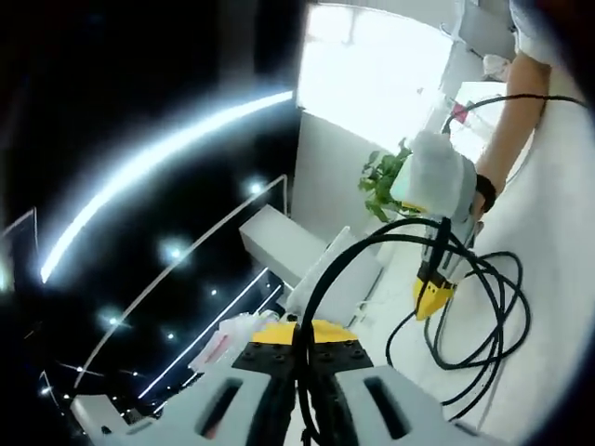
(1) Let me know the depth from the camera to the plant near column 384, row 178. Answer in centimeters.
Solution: The depth is 78.1cm.
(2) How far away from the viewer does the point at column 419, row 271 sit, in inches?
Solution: 8.1in, roughly.
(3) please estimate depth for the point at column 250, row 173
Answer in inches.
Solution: About 119.0in.
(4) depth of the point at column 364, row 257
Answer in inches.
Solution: About 30.7in from the camera.
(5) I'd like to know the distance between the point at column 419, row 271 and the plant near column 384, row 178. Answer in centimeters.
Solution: Just about 66.5cm.
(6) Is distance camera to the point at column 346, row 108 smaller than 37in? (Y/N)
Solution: N.
